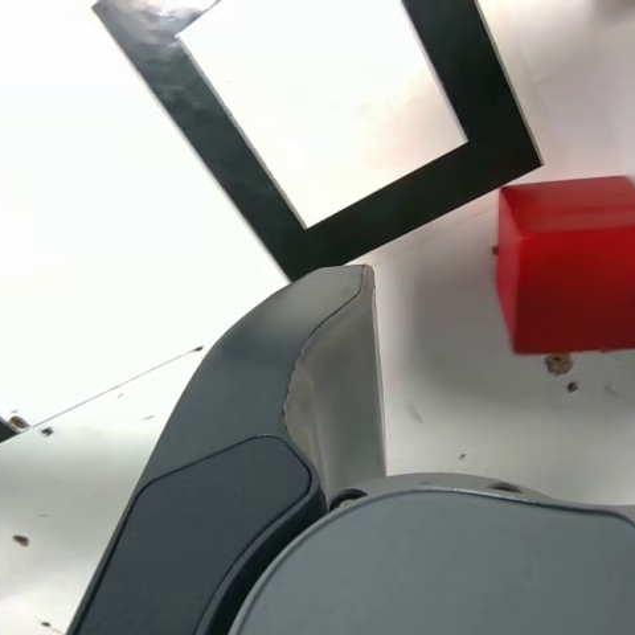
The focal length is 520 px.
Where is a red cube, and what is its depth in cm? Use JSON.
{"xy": [584, 262], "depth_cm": 13.4}
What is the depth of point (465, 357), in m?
0.206
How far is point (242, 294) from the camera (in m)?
0.199
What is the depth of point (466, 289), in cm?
18.9
